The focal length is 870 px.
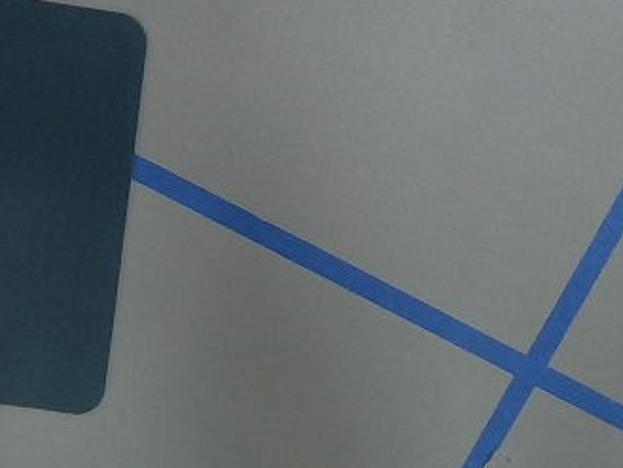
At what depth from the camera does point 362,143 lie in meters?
0.353

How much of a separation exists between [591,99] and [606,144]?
0.065 ft

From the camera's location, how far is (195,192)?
0.356 metres

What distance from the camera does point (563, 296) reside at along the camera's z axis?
0.364 metres

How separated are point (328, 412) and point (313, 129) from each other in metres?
0.119

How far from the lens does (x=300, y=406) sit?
1.217ft

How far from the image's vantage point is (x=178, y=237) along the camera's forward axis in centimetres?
35.9

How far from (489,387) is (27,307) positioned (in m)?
0.195

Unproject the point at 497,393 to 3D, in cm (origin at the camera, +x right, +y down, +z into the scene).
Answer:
(7.9, 6.7, 37.1)

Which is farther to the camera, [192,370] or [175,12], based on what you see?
[192,370]

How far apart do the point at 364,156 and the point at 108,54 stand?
0.109 metres

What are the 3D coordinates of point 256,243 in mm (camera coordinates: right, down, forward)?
(-22, 4, 360)

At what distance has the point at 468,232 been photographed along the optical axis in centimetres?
35.9

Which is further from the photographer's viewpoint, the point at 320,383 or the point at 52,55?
the point at 320,383

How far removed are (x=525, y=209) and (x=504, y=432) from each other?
0.096 m

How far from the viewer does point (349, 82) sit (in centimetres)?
34.9

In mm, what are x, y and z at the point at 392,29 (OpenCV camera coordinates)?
(33, -82, 345)

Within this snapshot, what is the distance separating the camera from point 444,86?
0.349m

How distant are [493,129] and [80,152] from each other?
0.167 metres

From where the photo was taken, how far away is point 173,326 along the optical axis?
365mm

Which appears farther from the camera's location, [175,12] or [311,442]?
[311,442]
